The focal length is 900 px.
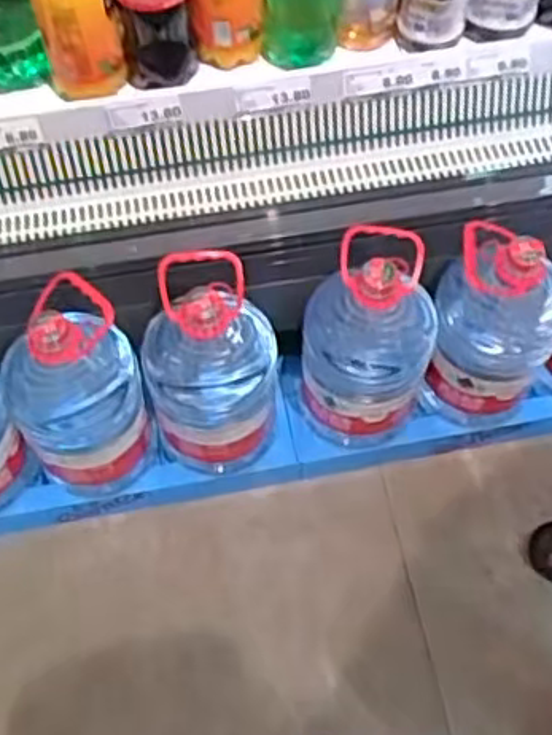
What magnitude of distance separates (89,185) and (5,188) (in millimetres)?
97

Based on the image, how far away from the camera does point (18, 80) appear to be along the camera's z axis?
102.6cm

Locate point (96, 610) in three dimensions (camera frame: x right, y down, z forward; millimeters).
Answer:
(-216, 290, 1086)

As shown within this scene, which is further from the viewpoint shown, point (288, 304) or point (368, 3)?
point (288, 304)

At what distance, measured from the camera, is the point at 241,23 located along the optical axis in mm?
989

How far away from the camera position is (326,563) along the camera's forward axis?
1134mm

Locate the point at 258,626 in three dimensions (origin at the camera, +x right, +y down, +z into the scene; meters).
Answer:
(-0.021, 0.312, 1.096)

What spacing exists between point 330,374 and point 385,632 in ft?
1.042

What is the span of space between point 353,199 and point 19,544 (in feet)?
1.936

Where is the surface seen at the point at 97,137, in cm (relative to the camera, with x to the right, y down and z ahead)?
(-20.2, -26.0, 100.8)

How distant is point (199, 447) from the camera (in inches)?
42.76

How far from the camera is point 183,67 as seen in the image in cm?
101.3

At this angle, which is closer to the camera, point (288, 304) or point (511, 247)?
point (511, 247)

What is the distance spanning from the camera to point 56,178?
3.368ft

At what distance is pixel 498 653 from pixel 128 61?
2.653ft

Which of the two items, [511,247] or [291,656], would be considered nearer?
[511,247]

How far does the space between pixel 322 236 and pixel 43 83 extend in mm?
368

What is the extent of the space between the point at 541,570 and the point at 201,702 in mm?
449

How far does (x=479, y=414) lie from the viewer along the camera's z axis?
1158 millimetres

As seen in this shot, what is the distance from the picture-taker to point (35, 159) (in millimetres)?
1017

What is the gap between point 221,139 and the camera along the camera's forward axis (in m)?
1.040
